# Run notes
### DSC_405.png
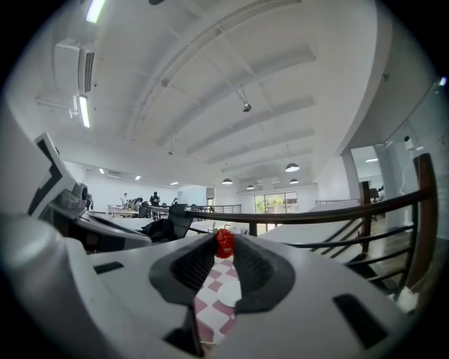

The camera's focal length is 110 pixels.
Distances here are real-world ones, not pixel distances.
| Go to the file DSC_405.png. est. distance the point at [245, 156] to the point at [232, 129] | 1.89 meters |
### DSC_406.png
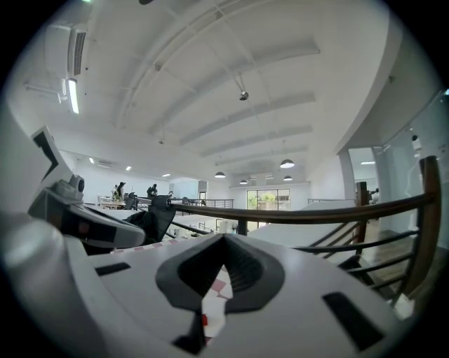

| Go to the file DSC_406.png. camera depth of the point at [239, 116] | 3.15 meters |
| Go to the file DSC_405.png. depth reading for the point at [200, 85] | 1.89 meters |
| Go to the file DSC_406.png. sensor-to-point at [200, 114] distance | 3.08 meters |
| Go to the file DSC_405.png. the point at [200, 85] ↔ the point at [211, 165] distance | 4.05 meters |
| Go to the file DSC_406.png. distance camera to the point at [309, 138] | 3.54 meters |
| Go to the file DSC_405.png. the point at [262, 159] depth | 5.25 meters |
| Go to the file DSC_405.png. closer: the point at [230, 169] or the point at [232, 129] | the point at [232, 129] |
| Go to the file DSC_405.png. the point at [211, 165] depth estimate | 5.70 meters |
